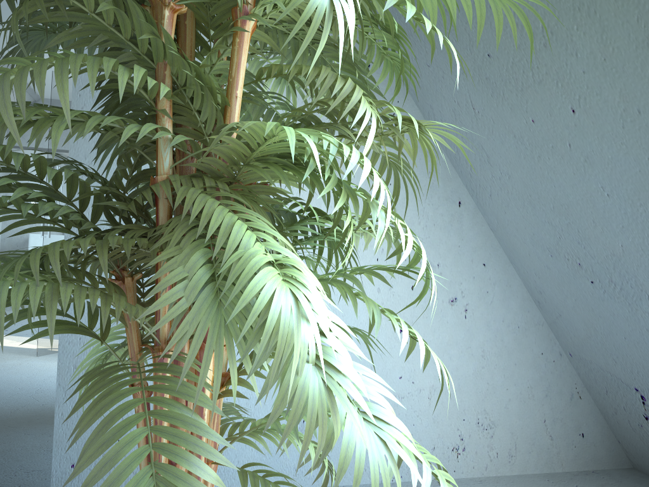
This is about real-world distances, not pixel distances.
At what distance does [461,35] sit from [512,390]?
135 centimetres

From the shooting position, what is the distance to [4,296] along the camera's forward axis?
0.60 meters

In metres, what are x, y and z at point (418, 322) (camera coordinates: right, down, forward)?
(0.35, 0.30, 2.11)

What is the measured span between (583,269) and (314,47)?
1.27 metres

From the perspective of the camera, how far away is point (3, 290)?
60 cm

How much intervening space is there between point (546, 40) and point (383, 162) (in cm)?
64

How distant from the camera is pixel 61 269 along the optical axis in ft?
2.64

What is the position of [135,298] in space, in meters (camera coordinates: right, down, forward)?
(-0.30, 0.09, 0.90)

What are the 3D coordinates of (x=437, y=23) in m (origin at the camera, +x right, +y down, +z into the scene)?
(0.34, -0.67, 1.71)

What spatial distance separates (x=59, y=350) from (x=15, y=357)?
0.44 ft

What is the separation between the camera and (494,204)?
205 cm

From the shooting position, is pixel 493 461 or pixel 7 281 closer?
pixel 7 281

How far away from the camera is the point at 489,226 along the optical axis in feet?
7.14

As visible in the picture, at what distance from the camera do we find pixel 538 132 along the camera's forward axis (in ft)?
5.29

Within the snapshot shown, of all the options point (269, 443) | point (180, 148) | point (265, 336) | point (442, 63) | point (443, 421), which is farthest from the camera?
point (443, 421)

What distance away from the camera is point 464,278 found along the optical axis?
7.07 ft

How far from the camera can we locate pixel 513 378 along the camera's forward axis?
2207 millimetres

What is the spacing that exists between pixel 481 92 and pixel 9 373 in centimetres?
172

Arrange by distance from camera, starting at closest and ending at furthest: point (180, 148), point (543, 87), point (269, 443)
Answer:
point (180, 148), point (543, 87), point (269, 443)

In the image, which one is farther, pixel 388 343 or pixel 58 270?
pixel 388 343

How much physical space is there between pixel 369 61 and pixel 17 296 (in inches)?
28.9

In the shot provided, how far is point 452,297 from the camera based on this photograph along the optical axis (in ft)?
7.03

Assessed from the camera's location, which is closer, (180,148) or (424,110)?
(180,148)
